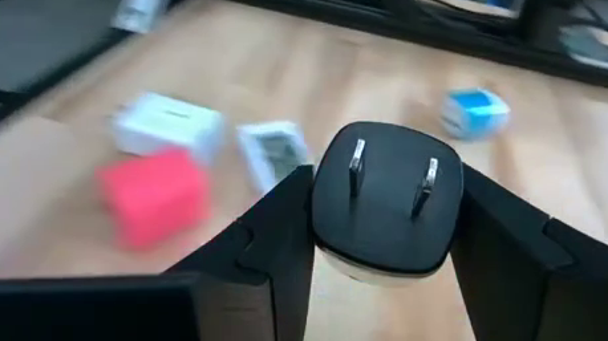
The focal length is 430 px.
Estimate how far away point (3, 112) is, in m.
0.263
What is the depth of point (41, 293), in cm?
3.4
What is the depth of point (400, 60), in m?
0.412
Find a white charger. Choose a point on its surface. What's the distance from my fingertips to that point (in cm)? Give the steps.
Where the fingertips would meet: pixel (389, 187), depth: about 10.9 cm
White charger: pixel (161, 122), depth: about 24.4 cm
Ahead = object depth - fingertip depth = 24.4 - 10.9 = 13.5 cm
Right of the fingertips: about -11.5 cm
Down from the fingertips: about -1.3 cm
Distance = sqrt(ahead^2 + right^2 + down^2) = sqrt(13.5^2 + (-11.5)^2 + (-1.3)^2) = 17.8 cm
